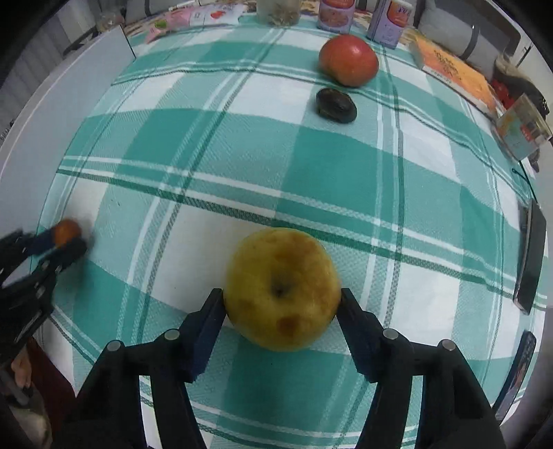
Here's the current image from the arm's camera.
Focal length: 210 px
Let me know the depth of the point at (157,244). Give it in inches. Leave out the unit.
5.7

Let me know the depth of the point at (178,103). Give it in inches. Leave out the unit.
7.1

Let me know the depth of the point at (180,376). Give it in inches. Leave out the unit.
2.3

Let me know the depth of the point at (223,324). Give it in inches. Leave out the unit.
5.2

